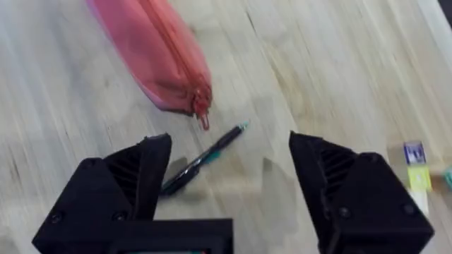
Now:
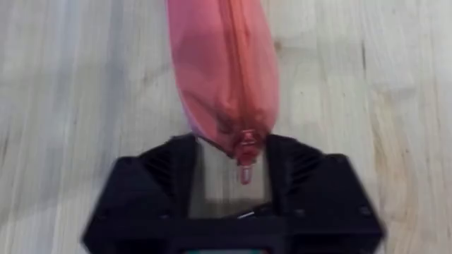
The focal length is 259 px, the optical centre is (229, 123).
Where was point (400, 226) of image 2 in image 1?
[305, 119]
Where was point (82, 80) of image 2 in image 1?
[57, 100]
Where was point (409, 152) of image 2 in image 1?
[297, 73]
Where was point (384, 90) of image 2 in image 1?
[270, 39]
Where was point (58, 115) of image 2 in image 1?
[49, 133]
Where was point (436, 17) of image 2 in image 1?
out of view
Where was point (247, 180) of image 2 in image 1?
[207, 126]
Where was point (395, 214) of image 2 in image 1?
[300, 114]
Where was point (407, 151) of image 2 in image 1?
[295, 73]
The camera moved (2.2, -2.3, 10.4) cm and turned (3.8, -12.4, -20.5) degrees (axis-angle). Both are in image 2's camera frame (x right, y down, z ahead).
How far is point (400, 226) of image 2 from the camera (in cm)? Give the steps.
Same point in image 1: (305, 119)
Lens distortion: small
Corrected for the turn = (305, 119) rotated by (-3.8, 12.4, 20.5) degrees = (363, 176)
Disparity in y = 176 - 226 = -50 px
Pixels from centre = 176 - 123 = 53 px
Depth = (focal length * move down - pixels from centre * move ahead) / disparity = (259 * (-2.3) - 53 * 10.4) / (-50) = (-595.7 - 551.2) / (-50) = -1146.9 / (-50) = 22.9 cm
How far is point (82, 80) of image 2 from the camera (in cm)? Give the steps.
Same point in image 1: (57, 100)
Lens distortion: small
Corrected for the turn = (57, 100) rotated by (-3.8, 12.4, 20.5) degrees = (142, 75)
Disparity in x = 142 - 82 = 60 px
Pixels from centre = 142 - 229 = -87 px
Depth = (focal length * move right - pixels from centre * move ahead) / disparity = (259 * 2.2 - (-87) * 10.4) / 60 = (569.8 - (-904.8)) / 60 = 1474.6 / 60 = 24.6 cm
